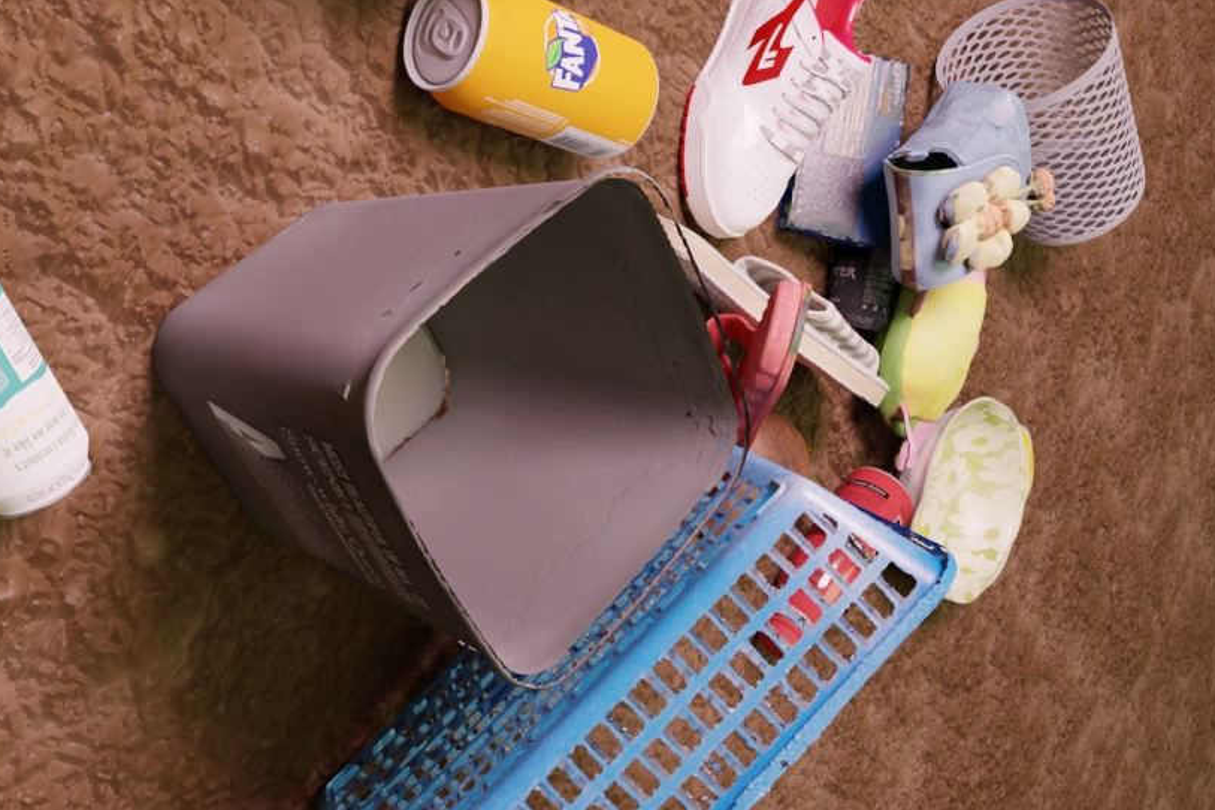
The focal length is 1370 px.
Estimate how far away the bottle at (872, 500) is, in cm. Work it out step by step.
Edges: (901, 483), (753, 642)
Actual size across the view ~ 17.8 cm
Apparent size = sqrt((901 - 753)**2 + (642 - 483)**2) = 217 px
Depth = focal length * actual size / apparent size = 1370 * 17.8 / 217 = 112.4 cm
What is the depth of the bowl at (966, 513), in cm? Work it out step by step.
Edges: (1016, 417), (945, 596)
Actual size across the view ~ 17.8 cm
Apparent size = sqrt((1016 - 945)**2 + (596 - 417)**2) = 193 px
Depth = focal length * actual size / apparent size = 1370 * 17.8 / 193 = 126.4 cm
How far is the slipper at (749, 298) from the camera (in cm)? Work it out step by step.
Edges: (661, 223), (888, 386)
Actual size across the view ~ 20.2 cm
Apparent size = sqrt((888 - 661)**2 + (386 - 223)**2) = 279 px
Depth = focal length * actual size / apparent size = 1370 * 20.2 / 279 = 99.2 cm
